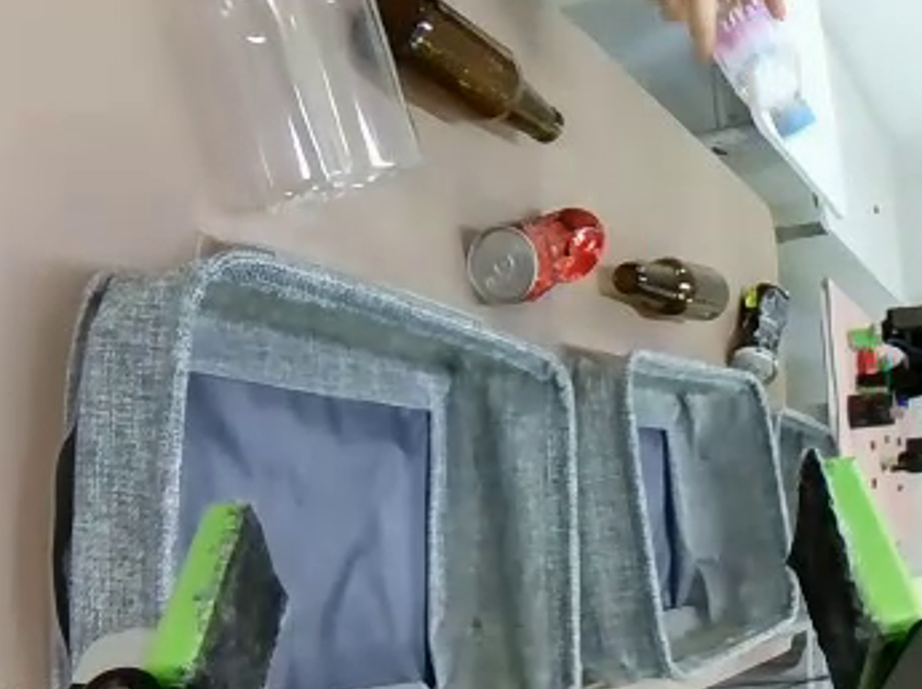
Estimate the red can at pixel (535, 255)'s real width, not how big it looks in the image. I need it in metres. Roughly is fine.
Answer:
~0.05 metres
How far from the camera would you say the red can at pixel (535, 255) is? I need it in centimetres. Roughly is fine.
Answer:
~61 centimetres
